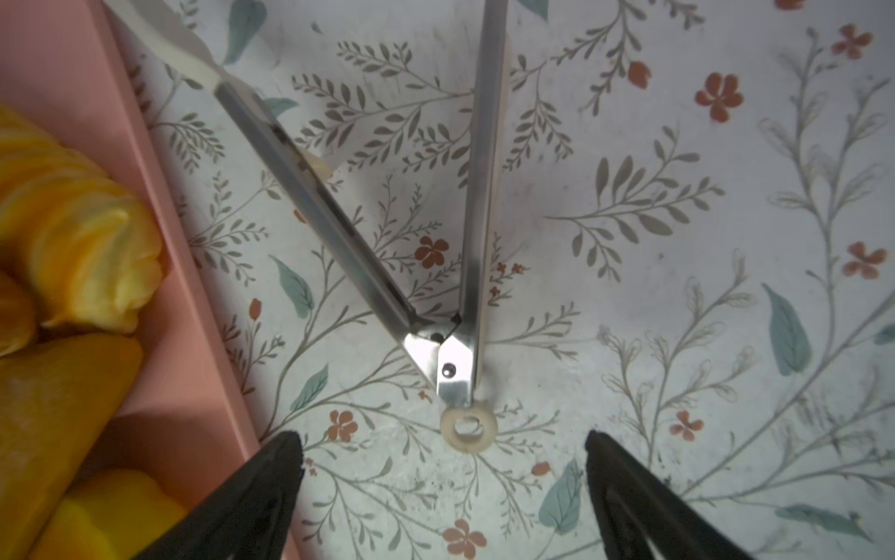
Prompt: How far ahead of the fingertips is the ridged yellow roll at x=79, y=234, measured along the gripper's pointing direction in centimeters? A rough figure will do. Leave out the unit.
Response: 6

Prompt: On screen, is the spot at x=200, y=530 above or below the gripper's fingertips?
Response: below

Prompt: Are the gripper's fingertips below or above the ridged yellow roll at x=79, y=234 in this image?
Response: below

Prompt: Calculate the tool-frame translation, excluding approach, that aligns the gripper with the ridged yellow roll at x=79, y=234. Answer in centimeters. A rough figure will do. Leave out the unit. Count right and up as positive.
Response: -14, 4

